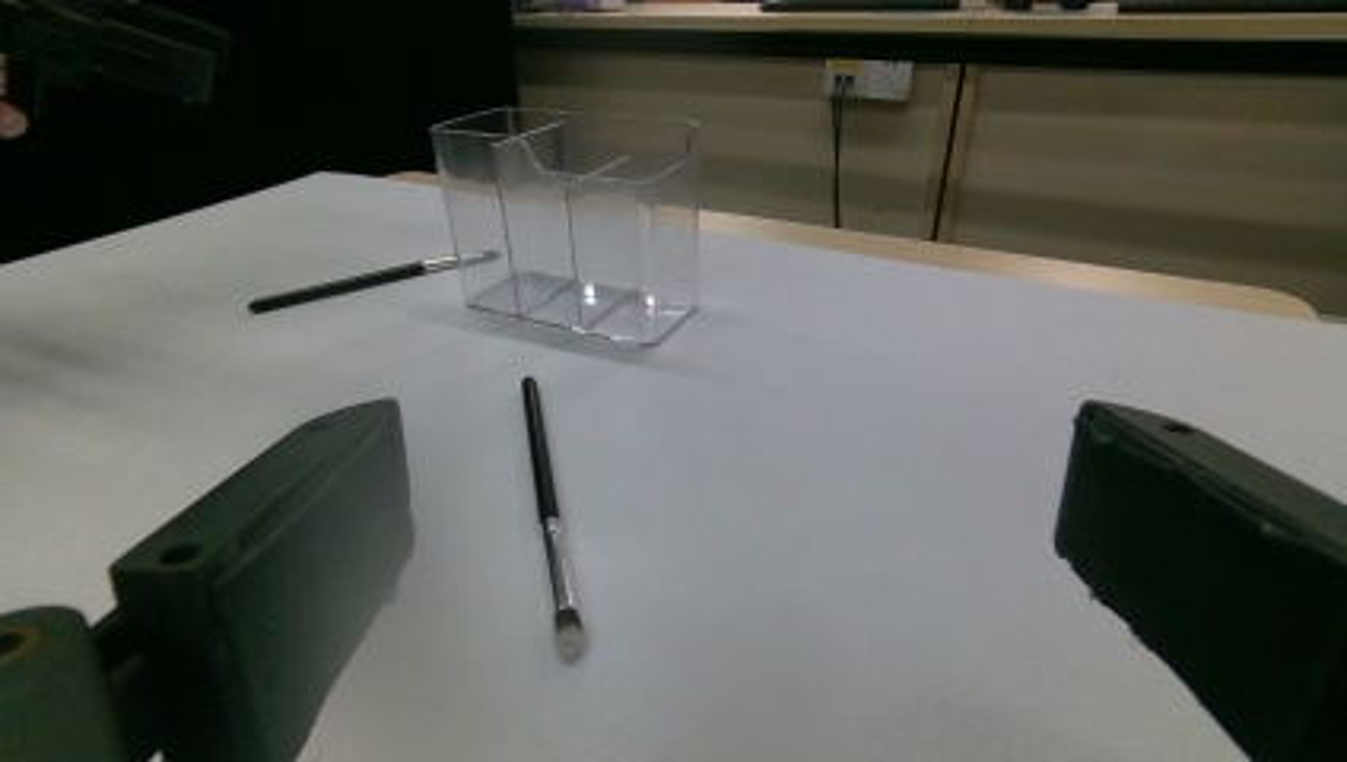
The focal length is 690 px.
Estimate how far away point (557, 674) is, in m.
0.190
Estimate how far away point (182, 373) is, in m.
0.342
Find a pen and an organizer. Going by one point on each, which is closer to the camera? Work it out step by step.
Pen: pixel (567, 623), depth ~ 19.8 cm
Organizer: pixel (567, 185), depth ~ 32.2 cm
Comparison: 19.8 < 32.2
Closer: pen
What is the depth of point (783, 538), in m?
0.233
